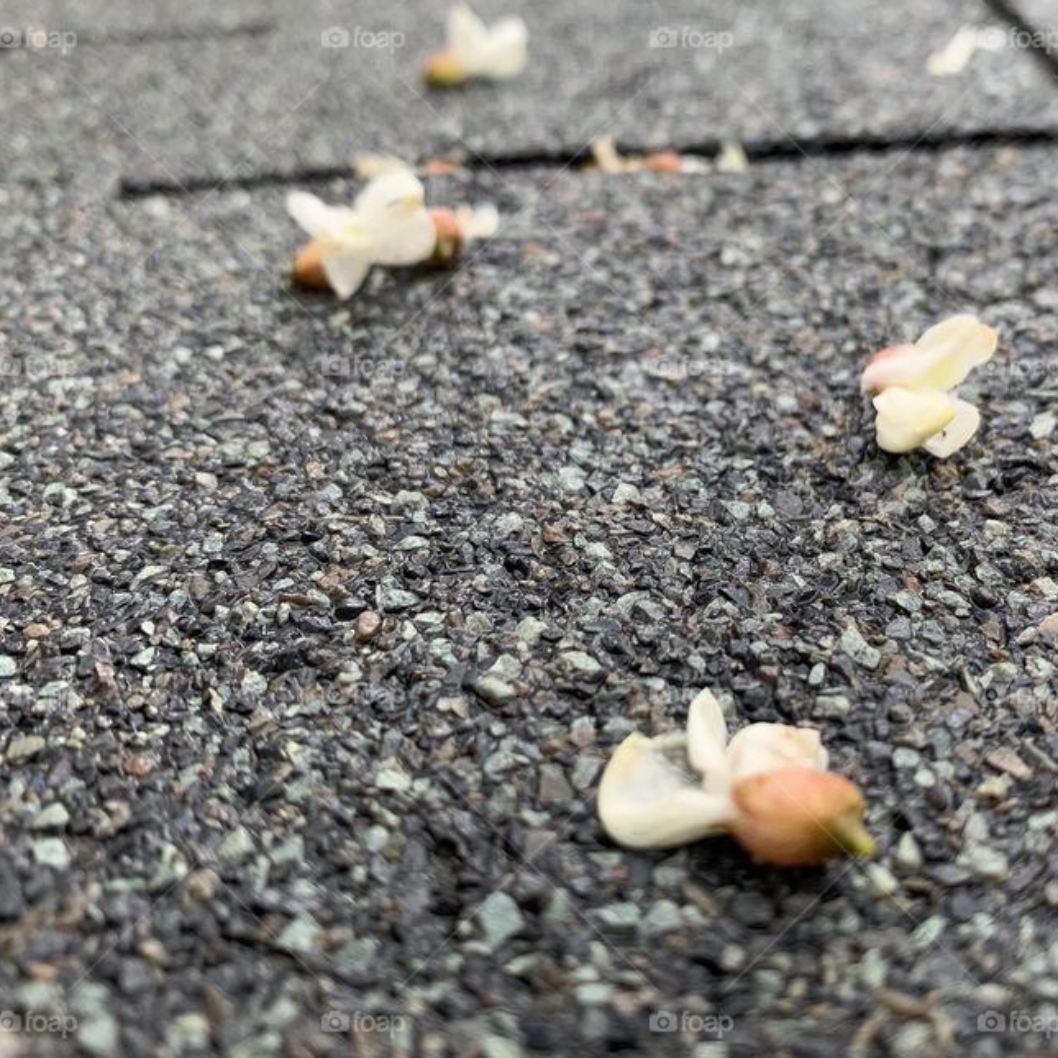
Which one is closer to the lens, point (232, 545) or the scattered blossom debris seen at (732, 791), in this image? scattered blossom debris seen at (732, 791)
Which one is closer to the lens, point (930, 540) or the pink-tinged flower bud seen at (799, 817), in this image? pink-tinged flower bud seen at (799, 817)
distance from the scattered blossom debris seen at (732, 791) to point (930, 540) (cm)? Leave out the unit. 2.8
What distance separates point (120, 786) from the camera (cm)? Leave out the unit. 12.3
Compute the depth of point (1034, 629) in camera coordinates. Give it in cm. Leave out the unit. 13.2
